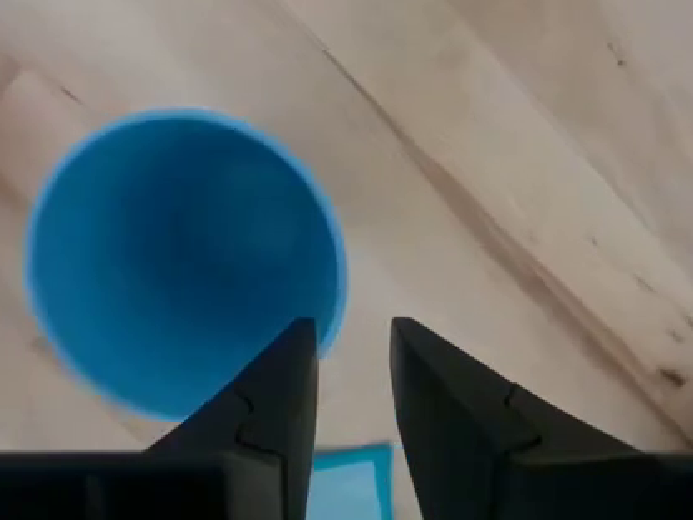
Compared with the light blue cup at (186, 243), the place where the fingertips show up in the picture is lower.
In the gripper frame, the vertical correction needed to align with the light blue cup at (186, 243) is 0.8 in down.
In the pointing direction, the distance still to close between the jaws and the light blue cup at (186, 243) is 4.3 in.
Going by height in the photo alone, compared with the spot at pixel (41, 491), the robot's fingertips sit higher.
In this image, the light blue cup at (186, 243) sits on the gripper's left.
